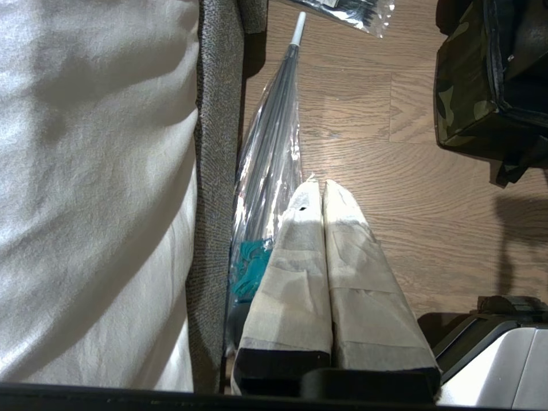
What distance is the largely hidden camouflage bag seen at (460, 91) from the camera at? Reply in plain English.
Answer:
In this image, the depth of the largely hidden camouflage bag seen at (460, 91) is roughly 23 in.
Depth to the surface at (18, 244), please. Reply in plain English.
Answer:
The camera depth at the surface at (18, 244) is 6 in.
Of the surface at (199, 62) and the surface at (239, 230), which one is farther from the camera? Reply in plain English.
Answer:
Out of the surface at (239, 230) and the surface at (199, 62), the one further from the camera is the surface at (239, 230).
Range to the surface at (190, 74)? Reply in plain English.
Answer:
The range from the camera to the surface at (190, 74) is 12 in.
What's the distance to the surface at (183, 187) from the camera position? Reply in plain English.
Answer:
Judging by eye, the surface at (183, 187) is 12 in from the camera.
